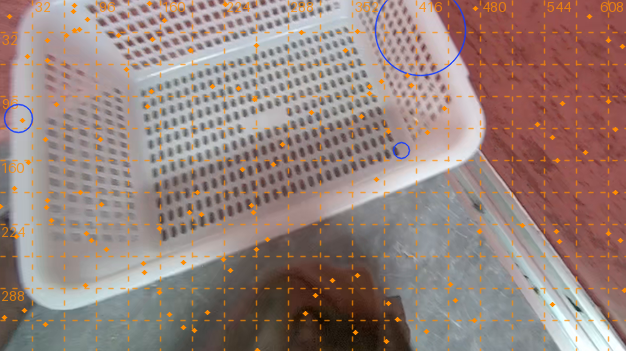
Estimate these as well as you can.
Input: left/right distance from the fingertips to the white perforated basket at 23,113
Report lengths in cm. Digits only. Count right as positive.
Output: -24.8
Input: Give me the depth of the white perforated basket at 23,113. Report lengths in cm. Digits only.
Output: 26.1
